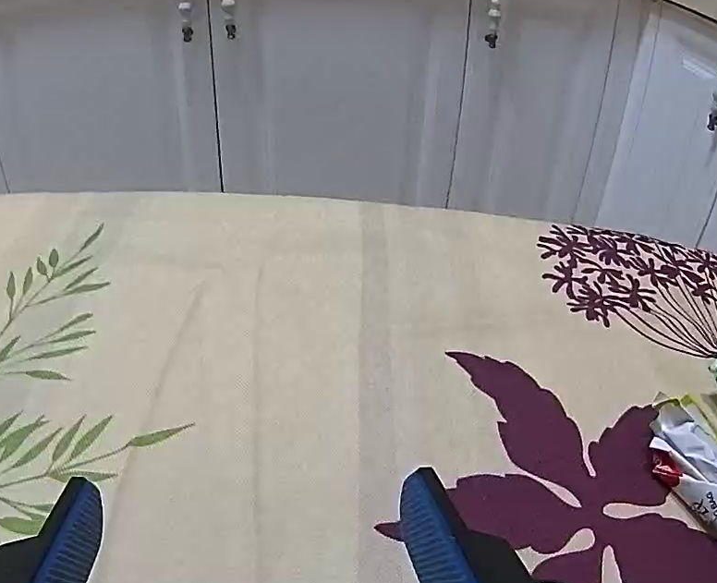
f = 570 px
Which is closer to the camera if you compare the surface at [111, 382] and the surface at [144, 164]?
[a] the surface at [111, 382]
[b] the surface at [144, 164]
a
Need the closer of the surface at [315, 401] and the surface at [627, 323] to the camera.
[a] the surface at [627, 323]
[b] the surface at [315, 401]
b
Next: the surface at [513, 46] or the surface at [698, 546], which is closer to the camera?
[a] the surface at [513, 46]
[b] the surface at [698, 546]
b
